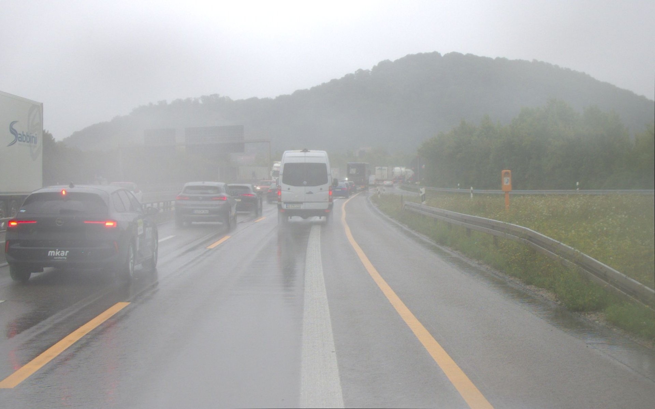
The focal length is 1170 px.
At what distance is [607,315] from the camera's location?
13.8 meters

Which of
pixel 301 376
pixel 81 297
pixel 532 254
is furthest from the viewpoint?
pixel 532 254

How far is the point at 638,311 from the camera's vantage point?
12.6 meters

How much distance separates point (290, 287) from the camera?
132 ft

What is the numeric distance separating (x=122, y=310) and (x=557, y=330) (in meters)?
4.97

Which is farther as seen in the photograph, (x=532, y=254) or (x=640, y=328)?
(x=532, y=254)

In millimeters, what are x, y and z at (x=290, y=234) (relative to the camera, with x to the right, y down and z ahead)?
(-1212, 1172, 40272)

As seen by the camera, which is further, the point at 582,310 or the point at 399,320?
the point at 582,310

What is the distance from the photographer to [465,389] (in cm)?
847

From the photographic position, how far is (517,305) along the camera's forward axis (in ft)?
46.8

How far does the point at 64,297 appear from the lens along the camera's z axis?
16.1 metres

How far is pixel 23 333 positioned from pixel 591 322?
755 cm

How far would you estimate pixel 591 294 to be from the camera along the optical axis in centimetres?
1472

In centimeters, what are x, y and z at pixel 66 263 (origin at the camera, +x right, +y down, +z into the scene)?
(-356, 86, 1606)

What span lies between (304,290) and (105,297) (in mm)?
24185

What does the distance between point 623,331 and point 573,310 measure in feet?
6.40

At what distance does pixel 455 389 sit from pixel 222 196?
29260mm

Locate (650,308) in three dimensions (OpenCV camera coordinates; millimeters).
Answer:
(3432, 1132, 12325)

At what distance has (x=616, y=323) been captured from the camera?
1322cm

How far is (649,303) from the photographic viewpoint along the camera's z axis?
39.2ft

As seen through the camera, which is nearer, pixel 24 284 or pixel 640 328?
pixel 640 328

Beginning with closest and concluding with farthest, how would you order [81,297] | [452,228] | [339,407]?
[339,407] < [81,297] < [452,228]

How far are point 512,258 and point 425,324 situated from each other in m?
8.92
